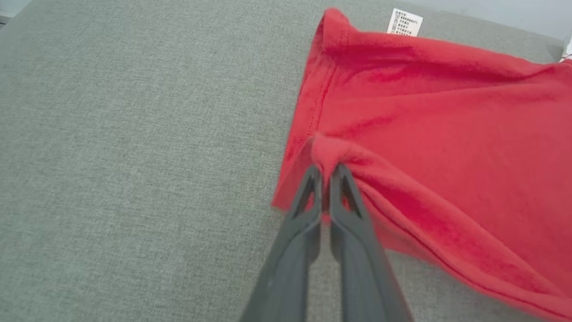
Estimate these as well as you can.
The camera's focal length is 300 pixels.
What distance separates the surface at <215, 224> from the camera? Around 176 mm.
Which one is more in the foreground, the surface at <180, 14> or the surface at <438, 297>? The surface at <438, 297>.
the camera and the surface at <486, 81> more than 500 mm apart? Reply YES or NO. NO.
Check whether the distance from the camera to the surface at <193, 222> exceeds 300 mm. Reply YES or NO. NO.
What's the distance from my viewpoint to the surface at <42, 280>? Around 165 mm.
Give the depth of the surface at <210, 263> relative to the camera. Around 168 mm.
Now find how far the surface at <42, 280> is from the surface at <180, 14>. Around 219 mm.
